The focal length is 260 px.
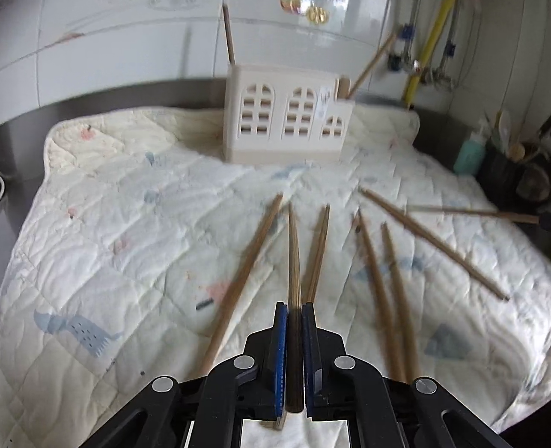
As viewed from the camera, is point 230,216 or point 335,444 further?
point 230,216

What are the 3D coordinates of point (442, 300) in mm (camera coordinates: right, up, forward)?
(156, -70, 205)

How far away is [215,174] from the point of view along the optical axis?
34.0 centimetres

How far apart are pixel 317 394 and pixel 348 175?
0.363m

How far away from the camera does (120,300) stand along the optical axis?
17.0cm

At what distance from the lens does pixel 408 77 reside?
1.678 ft

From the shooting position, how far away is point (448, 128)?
2.004 feet

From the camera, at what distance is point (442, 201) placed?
37.0cm

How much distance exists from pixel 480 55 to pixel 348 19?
0.428m

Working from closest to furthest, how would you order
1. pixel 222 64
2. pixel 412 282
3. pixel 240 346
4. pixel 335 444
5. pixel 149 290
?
1. pixel 335 444
2. pixel 240 346
3. pixel 149 290
4. pixel 412 282
5. pixel 222 64

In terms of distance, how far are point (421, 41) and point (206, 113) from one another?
526 millimetres

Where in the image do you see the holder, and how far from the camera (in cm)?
[289,121], 35.1 cm

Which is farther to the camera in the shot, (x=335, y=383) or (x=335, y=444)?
(x=335, y=444)

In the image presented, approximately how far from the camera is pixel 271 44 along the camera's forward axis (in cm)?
39.3

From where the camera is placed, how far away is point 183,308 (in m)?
0.175

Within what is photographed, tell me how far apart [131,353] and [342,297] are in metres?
0.164

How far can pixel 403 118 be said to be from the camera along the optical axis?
538 millimetres

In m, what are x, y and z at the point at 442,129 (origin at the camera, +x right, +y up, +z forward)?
(0.473, 0.285, 0.618)
